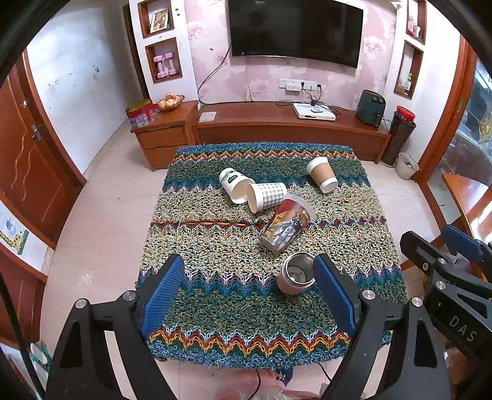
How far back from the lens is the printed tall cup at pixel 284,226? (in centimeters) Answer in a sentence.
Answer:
The printed tall cup at pixel 284,226 has a depth from the camera of 37.1 cm.
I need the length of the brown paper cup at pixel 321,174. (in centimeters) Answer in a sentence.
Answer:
Measured along its longest side, the brown paper cup at pixel 321,174 is about 10.1 cm.
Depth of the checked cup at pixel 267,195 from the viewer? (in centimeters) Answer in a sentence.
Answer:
The checked cup at pixel 267,195 is at a depth of 42.9 cm.
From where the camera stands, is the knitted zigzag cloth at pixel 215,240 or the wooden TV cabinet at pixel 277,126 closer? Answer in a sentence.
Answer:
Of the knitted zigzag cloth at pixel 215,240 and the wooden TV cabinet at pixel 277,126, the lower depth value goes to the knitted zigzag cloth.
